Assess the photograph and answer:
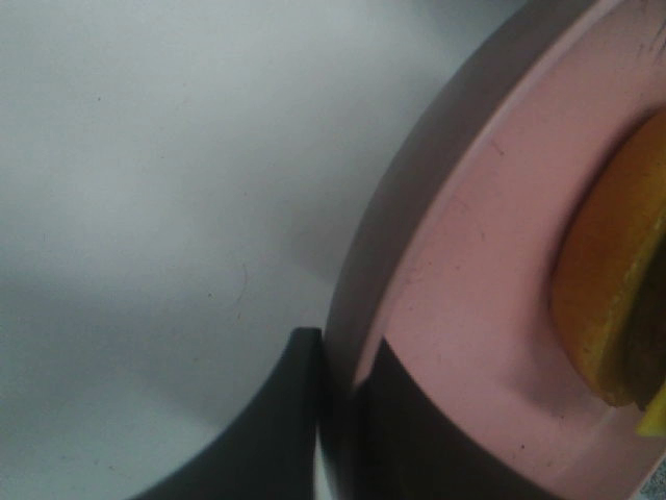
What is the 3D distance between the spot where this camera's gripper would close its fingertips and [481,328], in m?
0.039

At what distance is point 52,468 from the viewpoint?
0.223m

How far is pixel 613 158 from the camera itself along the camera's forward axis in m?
0.133

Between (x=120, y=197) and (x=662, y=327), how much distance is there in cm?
18.3

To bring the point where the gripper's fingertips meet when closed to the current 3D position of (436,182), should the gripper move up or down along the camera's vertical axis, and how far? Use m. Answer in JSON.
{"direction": "up", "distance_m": 0.038}

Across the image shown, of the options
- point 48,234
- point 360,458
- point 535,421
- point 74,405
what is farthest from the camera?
point 74,405

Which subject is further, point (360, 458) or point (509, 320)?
point (509, 320)

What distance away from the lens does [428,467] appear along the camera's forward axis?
0.066 m

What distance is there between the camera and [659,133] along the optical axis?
128 mm

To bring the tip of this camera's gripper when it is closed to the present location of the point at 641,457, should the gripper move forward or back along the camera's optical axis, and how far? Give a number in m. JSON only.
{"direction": "forward", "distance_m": 0.045}

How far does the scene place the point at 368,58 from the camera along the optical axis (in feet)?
0.792

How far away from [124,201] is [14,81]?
0.178 feet

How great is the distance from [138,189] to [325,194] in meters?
0.086

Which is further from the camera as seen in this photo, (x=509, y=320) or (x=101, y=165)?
(x=101, y=165)

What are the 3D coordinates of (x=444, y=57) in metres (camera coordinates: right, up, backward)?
(0.056, 0.087, -0.263)

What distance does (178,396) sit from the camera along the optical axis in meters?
0.244

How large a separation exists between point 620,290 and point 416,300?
5.3cm

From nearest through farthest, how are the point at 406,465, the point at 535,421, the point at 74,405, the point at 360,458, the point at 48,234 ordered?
the point at 406,465 → the point at 360,458 → the point at 535,421 → the point at 48,234 → the point at 74,405

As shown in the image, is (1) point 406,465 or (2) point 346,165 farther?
(2) point 346,165

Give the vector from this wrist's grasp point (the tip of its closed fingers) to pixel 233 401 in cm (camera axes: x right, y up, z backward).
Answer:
(-5.0, -5.5, -14.1)

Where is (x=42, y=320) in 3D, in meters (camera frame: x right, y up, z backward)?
(-0.112, -0.035, -0.202)

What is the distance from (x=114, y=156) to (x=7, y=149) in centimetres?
3.4

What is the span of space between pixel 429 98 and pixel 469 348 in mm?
167

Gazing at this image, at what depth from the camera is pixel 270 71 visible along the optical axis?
219 mm

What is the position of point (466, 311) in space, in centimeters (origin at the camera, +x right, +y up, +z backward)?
(3.2, -2.0, -12.6)

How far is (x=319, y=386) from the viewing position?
3.87 inches

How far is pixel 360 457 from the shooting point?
90 millimetres
